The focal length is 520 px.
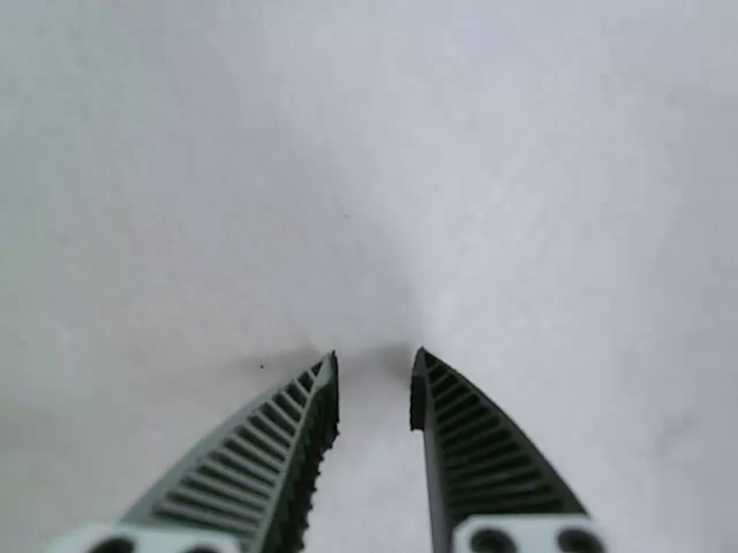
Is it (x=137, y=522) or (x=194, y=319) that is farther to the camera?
(x=194, y=319)

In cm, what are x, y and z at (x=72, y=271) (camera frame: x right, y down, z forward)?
(-6.6, -0.2, 11.7)

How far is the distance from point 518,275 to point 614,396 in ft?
0.128

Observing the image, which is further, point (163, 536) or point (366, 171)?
point (366, 171)

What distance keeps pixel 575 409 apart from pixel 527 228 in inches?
1.82

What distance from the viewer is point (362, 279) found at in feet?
0.399

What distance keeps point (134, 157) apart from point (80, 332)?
0.135 ft

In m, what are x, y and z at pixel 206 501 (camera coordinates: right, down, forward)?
(-0.025, 0.034, 0.081)

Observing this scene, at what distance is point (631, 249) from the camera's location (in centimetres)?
12.6

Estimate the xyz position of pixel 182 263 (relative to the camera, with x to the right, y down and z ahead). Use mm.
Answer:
(-42, -3, 118)

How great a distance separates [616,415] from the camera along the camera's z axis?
12.9 centimetres

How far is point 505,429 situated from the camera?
99 millimetres

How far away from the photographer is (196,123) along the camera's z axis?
11.6 cm

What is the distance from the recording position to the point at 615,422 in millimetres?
129

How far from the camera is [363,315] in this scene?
122 mm

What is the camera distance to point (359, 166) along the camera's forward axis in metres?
0.119

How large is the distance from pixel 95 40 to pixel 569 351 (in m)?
0.129

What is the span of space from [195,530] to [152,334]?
0.181ft

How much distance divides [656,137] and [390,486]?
0.345 ft

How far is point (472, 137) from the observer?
0.121m

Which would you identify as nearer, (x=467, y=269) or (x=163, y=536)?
(x=163, y=536)
